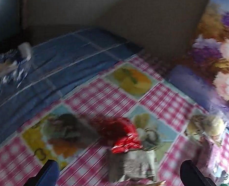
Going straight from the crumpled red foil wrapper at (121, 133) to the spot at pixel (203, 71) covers 293 mm.
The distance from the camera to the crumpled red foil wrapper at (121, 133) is 242 mm.
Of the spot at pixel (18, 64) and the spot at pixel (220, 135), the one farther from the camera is the spot at pixel (18, 64).
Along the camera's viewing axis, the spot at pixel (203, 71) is 360 mm out.
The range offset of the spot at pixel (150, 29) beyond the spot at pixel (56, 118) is 229 mm.
